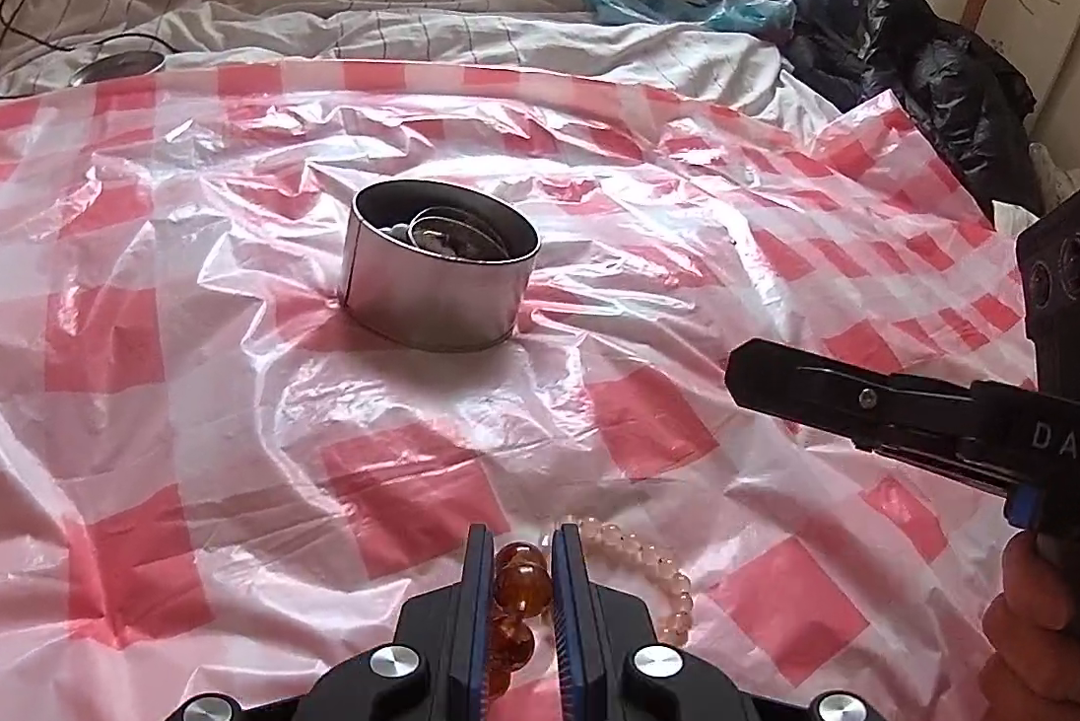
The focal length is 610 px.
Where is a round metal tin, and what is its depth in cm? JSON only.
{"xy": [440, 275], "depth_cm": 26.7}
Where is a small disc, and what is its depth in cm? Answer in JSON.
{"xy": [120, 64], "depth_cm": 44.1}
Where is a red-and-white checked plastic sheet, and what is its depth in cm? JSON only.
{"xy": [123, 361], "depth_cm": 22.0}
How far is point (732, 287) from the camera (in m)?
0.38
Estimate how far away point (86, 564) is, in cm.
16.9
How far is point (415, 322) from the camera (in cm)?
28.1
